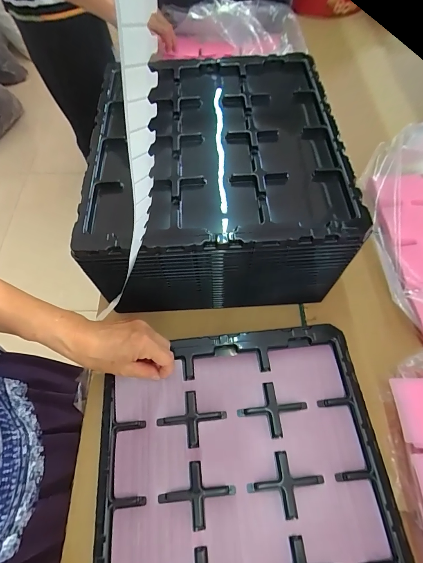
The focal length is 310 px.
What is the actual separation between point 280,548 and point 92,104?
1.287 m

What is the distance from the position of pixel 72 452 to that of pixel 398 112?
4.415 feet

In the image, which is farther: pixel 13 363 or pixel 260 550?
pixel 13 363

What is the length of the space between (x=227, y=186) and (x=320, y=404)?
0.308m

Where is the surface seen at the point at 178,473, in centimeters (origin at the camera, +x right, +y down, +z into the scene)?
(-3.9, 23.4, 37.5)

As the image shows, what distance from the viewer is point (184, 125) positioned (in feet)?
1.625

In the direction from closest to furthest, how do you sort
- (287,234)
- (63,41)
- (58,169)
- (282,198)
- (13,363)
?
(287,234) → (282,198) → (13,363) → (63,41) → (58,169)

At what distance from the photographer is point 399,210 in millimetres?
506

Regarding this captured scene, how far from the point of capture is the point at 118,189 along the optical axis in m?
0.396

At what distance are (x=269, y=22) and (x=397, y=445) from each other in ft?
2.803

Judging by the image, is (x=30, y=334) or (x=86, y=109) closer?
(x=30, y=334)

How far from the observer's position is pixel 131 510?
14.10 inches

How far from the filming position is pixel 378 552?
1.083ft

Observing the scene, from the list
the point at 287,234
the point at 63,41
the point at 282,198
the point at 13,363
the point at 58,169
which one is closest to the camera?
the point at 287,234

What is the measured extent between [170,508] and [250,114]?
520 millimetres

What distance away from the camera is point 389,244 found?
49.9 cm

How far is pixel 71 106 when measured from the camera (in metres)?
1.131

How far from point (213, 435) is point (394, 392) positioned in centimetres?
22.7

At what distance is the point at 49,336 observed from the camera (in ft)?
1.124

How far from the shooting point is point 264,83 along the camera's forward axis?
48.8 centimetres

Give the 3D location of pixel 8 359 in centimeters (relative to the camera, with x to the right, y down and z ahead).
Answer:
(-30.0, 11.6, 45.7)

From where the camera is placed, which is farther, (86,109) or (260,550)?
(86,109)

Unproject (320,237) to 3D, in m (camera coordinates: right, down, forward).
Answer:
(0.118, -0.048, 0.336)
